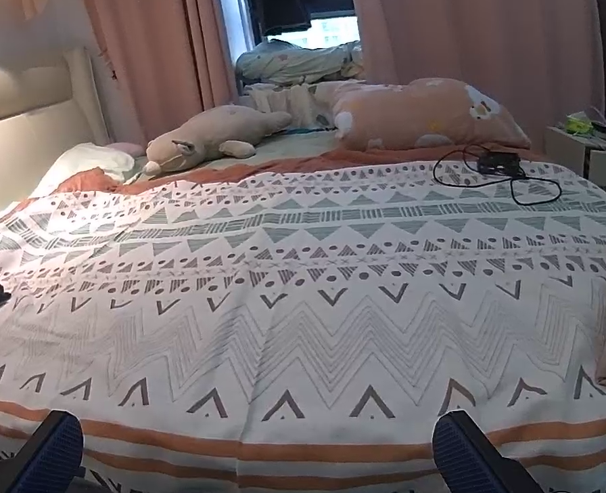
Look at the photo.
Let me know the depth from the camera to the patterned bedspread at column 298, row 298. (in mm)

624 mm or so.

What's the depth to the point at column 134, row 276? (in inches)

Approximately 30 in.

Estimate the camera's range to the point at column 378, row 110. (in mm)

I'd say 1345 mm.

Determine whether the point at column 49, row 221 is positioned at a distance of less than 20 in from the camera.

nope

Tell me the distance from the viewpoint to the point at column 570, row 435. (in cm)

Roughly 33 cm from the viewpoint.

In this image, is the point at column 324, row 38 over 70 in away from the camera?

yep

